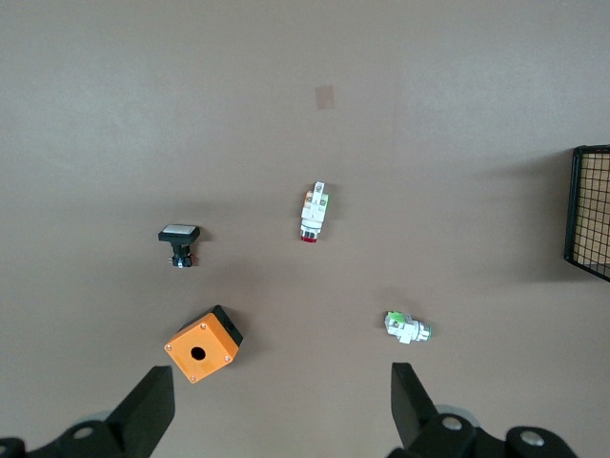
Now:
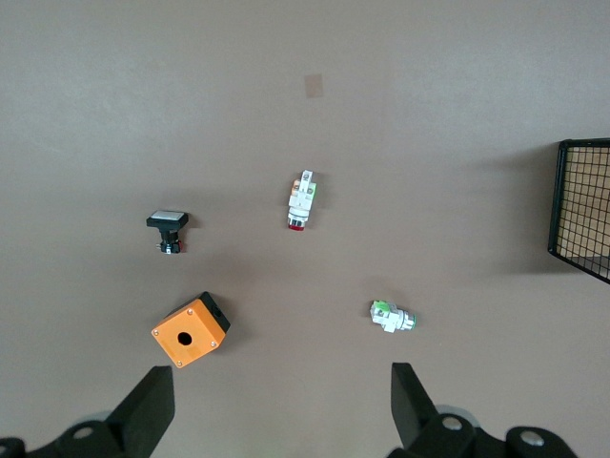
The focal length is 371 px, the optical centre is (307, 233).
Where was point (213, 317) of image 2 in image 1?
[225, 331]
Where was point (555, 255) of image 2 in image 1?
[571, 262]
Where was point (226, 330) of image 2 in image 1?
[239, 344]
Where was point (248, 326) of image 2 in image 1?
[261, 339]
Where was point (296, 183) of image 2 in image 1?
[309, 195]
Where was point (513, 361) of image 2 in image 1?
[531, 370]
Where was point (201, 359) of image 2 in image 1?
[215, 373]
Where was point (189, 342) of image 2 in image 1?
[202, 356]
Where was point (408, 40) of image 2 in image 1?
[419, 50]
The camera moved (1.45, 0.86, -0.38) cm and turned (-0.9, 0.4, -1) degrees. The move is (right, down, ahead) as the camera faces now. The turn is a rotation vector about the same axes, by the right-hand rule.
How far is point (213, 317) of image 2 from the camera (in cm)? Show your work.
Same point in image 1: (225, 331)
Lens distortion: small
Corrected for the turn = (225, 331) rotated by (0.9, -0.4, 1) degrees = (221, 323)
Parallax in x = 221 - 213 = 8 px, too small to triangulate
Depth by eye ≈ 55.8 cm
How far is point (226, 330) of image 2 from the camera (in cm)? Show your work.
Same point in image 1: (239, 344)
Lens distortion: small
Corrected for the turn = (239, 344) rotated by (0.9, -0.4, 1) degrees = (235, 337)
Parallax in x = 235 - 226 = 9 px, too small to triangulate
Depth by eye ≈ 57.4 cm
